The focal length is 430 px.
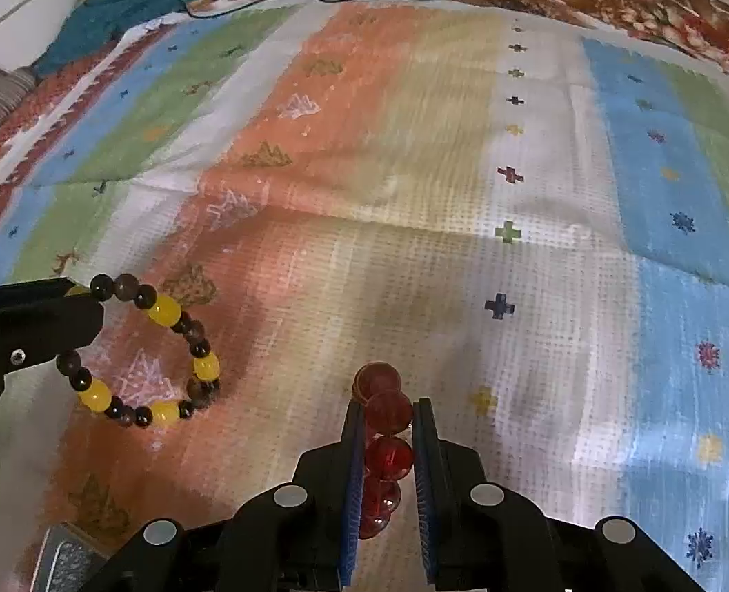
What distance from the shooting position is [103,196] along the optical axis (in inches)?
12.52

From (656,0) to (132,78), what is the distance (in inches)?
32.72

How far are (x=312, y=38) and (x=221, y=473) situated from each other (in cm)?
45.5

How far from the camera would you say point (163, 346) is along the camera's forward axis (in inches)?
9.26

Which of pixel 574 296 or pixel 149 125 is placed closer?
pixel 574 296

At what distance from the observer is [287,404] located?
0.21 meters

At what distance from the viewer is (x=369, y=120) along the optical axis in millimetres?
332

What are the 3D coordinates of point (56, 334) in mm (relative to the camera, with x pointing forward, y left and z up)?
(105, 95, -11)

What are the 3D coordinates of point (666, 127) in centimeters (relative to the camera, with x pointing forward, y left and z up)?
(31.6, -29.2, 17.2)

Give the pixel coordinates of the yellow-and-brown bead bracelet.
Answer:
(147, 350)

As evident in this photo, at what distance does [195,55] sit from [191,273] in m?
0.37

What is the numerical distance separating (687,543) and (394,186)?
0.29 m

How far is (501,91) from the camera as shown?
34.5 centimetres

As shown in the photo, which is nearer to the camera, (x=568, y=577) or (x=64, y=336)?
(x=568, y=577)

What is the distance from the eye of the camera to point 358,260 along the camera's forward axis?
256mm

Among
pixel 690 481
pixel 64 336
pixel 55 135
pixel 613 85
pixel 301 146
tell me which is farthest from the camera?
pixel 55 135

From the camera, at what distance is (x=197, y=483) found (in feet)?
0.63

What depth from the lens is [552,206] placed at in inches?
10.36
